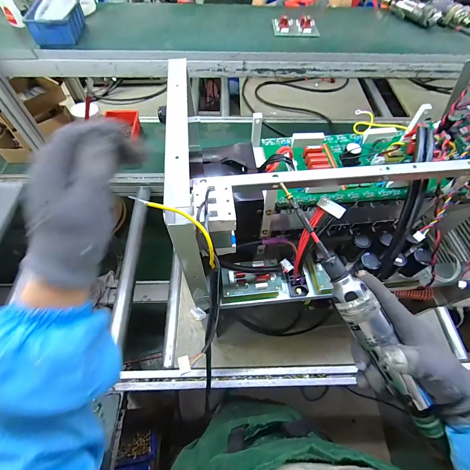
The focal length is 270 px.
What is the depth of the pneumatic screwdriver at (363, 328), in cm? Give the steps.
Edges: (283, 183), (446, 456)
Physical span parallel to the image plane ≈ 34.2 cm
Apparent span = √((446 - 283)² + (456 - 183)²) = 318 px
Distance from the camera = focal length · physical span / apparent span = 270 · 34.2 / 318 = 29.0 cm
